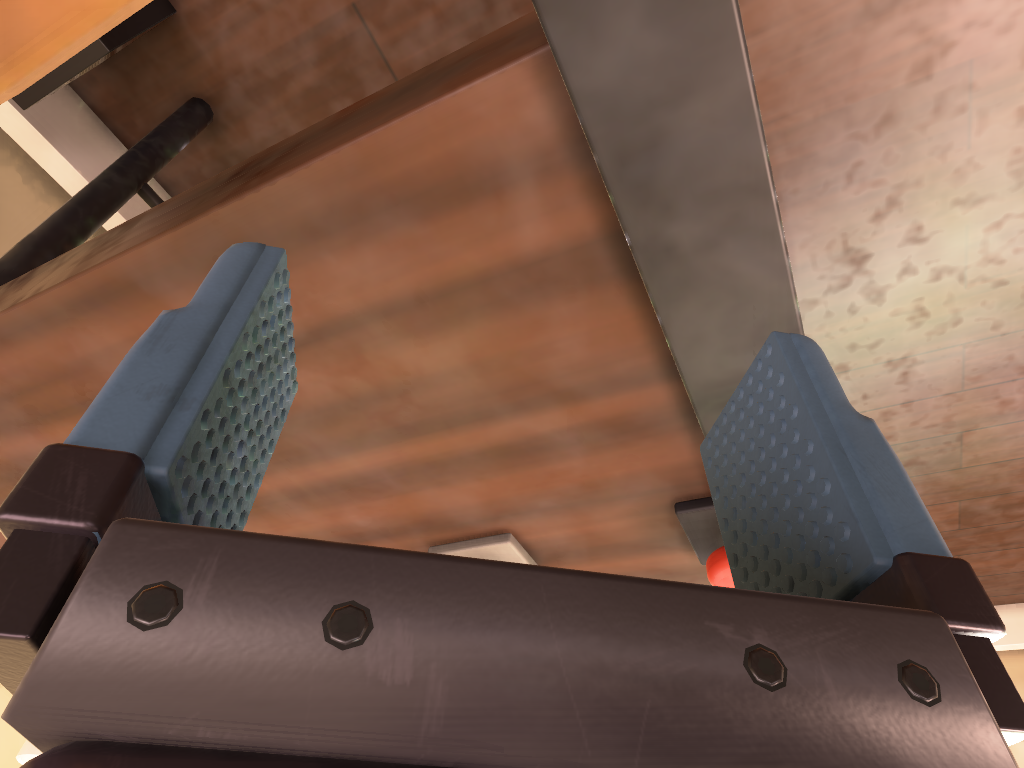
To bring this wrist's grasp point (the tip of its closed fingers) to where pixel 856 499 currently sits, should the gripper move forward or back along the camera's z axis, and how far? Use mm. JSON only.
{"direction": "back", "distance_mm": 37}

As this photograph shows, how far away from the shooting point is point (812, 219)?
1.039 m

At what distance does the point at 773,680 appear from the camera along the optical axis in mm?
63

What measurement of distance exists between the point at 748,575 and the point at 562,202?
0.144m

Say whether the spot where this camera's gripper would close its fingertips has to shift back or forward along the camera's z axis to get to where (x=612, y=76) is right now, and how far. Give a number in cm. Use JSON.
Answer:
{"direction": "forward", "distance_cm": 4.6}

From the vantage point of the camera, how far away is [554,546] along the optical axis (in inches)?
15.13

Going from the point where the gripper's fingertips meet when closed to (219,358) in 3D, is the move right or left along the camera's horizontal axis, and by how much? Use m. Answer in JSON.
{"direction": "left", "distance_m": 0.045}

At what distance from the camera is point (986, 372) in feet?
4.065

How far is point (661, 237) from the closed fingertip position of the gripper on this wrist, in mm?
106

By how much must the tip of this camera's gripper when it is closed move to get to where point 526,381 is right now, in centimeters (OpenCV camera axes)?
(0.5, 0.4, 15.2)

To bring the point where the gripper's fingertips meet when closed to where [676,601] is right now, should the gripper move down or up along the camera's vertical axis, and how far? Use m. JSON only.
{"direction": "down", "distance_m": 0.029}

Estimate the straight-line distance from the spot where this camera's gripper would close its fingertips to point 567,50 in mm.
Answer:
100

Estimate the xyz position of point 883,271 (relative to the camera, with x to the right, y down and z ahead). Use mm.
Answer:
(663, -201, 1097)

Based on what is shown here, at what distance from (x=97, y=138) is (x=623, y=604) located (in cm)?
124.7

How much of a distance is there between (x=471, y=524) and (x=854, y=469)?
0.296 m

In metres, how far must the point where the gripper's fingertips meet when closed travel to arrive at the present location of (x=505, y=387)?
0.156

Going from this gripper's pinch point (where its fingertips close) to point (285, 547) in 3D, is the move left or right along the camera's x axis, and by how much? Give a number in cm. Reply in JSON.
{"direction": "left", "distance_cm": 2.6}

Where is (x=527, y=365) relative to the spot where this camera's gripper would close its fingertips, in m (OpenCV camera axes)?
(0.005, -0.003, 0.144)

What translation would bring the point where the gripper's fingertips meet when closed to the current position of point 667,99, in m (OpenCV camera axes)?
(0.044, -0.079, 0.049)

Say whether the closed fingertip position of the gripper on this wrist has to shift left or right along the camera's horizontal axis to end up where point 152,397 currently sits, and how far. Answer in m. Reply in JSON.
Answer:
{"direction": "left", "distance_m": 0.050}
